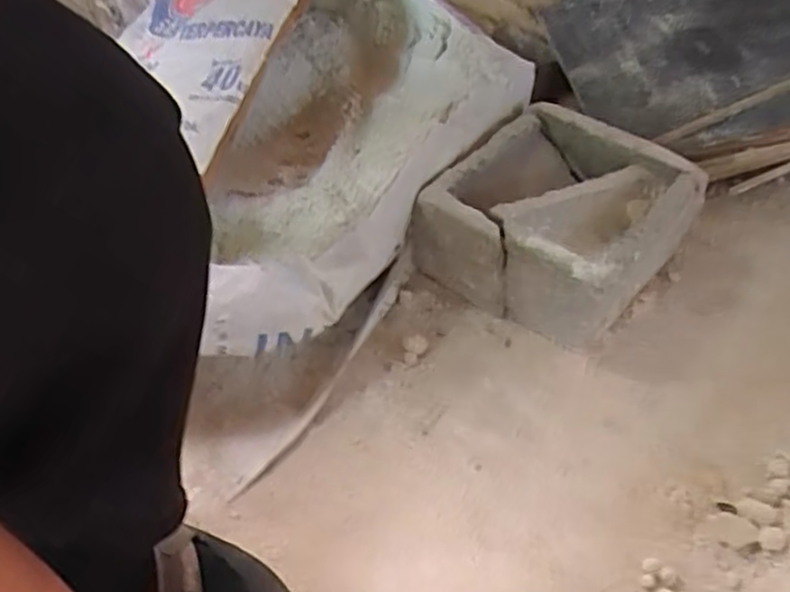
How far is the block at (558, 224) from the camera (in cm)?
69.9
